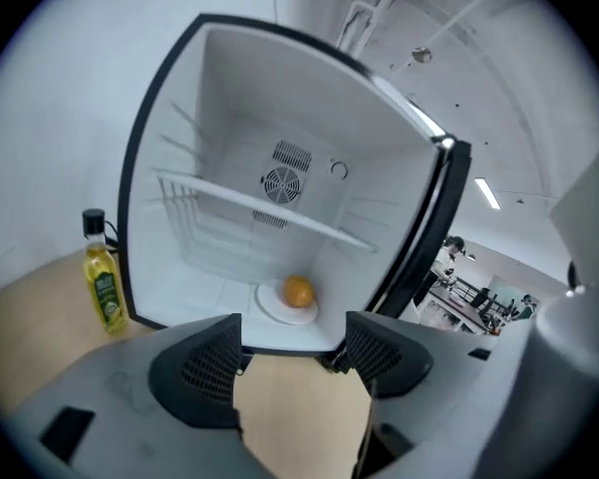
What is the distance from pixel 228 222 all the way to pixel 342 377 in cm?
42.8

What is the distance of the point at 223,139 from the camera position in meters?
0.272

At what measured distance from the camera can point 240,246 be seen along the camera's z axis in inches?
14.33

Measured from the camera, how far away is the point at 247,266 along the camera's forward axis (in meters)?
0.379

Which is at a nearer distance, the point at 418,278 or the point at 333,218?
the point at 418,278

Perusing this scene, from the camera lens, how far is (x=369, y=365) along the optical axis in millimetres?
62

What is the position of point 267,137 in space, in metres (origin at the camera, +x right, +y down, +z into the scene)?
(-0.070, -0.224, 0.295)

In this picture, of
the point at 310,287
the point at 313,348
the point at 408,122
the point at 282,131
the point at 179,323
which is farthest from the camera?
the point at 310,287

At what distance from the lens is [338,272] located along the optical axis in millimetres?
325

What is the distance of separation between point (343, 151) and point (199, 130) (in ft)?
0.989

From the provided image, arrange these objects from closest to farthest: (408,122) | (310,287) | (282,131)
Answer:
(408,122), (282,131), (310,287)

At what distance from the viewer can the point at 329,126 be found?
0.818ft

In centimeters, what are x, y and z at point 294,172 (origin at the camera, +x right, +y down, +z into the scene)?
(-1.1, -15.3, 32.9)

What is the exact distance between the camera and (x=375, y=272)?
24.0cm

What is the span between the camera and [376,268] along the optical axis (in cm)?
23.9

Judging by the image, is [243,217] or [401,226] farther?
[243,217]

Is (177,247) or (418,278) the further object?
(177,247)

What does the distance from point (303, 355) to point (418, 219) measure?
0.314 metres

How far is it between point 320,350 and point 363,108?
16.20 inches

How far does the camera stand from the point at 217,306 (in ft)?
0.838

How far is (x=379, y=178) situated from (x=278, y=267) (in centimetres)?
31.9

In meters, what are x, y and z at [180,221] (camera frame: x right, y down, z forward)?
(-0.227, -0.034, 0.244)

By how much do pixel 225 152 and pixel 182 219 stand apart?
171 mm
